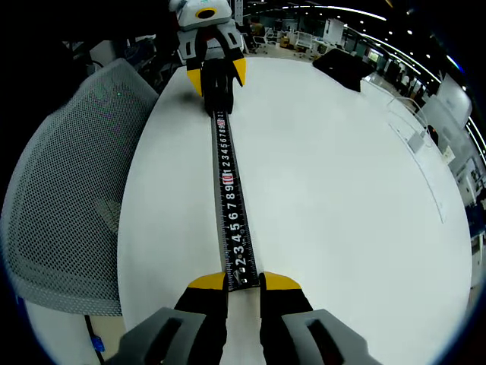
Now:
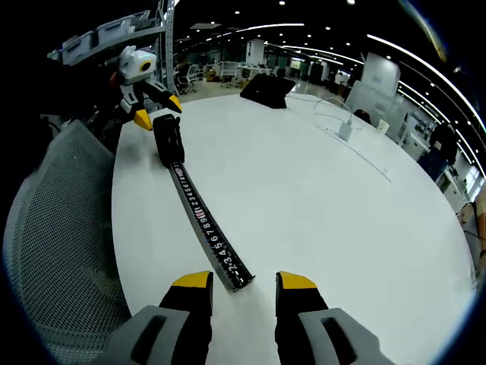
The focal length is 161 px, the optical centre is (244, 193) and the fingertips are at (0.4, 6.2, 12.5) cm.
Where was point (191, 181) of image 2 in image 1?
[231, 137]
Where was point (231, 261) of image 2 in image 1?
[242, 253]
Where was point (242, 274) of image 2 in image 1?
[248, 274]
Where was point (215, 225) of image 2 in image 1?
[240, 199]
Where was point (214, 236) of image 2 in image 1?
[234, 213]
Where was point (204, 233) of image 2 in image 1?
[223, 206]
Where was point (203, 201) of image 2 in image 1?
[236, 164]
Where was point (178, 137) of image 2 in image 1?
[228, 84]
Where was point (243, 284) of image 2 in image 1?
[243, 286]
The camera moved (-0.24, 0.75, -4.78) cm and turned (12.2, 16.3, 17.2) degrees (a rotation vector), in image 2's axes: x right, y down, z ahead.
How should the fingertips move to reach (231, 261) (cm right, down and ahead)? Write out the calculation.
Match in image 1: (242, 253)
Lens distortion: small
Corrected for the turn = (242, 253) rotated by (-12.2, -16.3, -17.2) degrees = (219, 303)
Parallax in y = 303 - 261 = 42 px
Pixels from centre = 303 - 193 = 110 px
Depth = (focal length × move down - pixels from centre × move ahead) / parallax = (161 × 0.75 - 110 × (-4.78)) / 42 = (120.75 - (-525.8)) / 42 = 646.55 / 42 = 15.4 cm
Right of the camera ≈ -1.3 cm
Down from the camera ≈ 7.0 cm
Offset = (right, down, depth) - fingertips = (-1.3, 7.0, 15.4) - (0.4, 6.2, 12.5) = (-1.7, 0.8, 2.9) cm
Would the fingertips close on that exact spot? no
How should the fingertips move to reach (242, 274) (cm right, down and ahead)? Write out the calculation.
Match in image 1: (248, 274)
Lens distortion: small
Corrected for the turn = (248, 274) rotated by (-12.2, -16.3, -17.2) degrees = (233, 325)
Parallax in y = 325 - 274 = 51 px
Pixels from centre = 325 - 193 = 132 px
Depth = (focal length × move down - pixels from centre × move ahead) / parallax = (161 × 0.75 - 132 × (-4.78)) / 51 = (120.75 - (-630.96)) / 51 = 751.71 / 51 = 14.7 cm
Right of the camera ≈ -0.2 cm
Down from the camera ≈ 8.2 cm
Offset = (right, down, depth) - fingertips = (-0.2, 8.2, 14.7) - (0.4, 6.2, 12.5) = (-0.6, 2.0, 2.2) cm
Would the fingertips close on that exact spot? no
